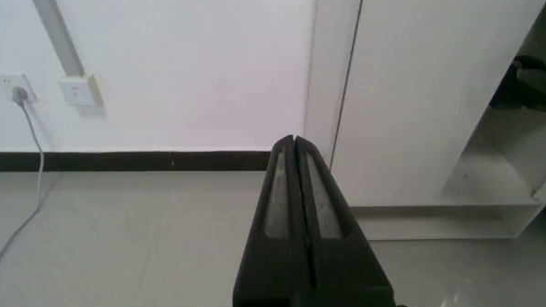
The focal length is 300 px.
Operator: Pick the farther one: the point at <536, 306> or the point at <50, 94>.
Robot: point at <50, 94>
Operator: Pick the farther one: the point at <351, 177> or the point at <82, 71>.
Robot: point at <82, 71>
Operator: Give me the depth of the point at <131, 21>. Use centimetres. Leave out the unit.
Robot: 54.0
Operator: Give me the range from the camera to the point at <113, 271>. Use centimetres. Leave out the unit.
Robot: 54.1
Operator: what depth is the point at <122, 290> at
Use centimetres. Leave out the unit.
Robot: 51.5
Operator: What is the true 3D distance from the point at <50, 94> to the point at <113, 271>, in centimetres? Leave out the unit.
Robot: 38.3
